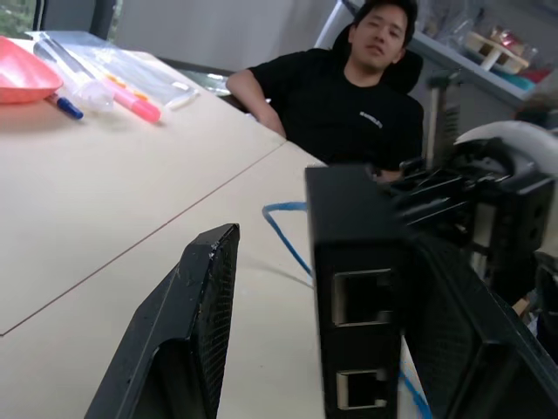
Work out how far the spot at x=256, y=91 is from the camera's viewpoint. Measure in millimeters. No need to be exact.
989
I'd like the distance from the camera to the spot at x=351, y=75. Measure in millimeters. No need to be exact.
1054
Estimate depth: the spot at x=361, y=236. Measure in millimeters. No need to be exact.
70
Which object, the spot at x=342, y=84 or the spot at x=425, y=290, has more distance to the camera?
spot at x=342, y=84
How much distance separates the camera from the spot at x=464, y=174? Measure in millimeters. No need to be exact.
133
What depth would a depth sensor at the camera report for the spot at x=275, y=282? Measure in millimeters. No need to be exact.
331
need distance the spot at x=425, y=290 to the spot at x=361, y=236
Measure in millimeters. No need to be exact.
18
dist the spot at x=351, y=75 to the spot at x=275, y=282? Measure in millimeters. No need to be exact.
899
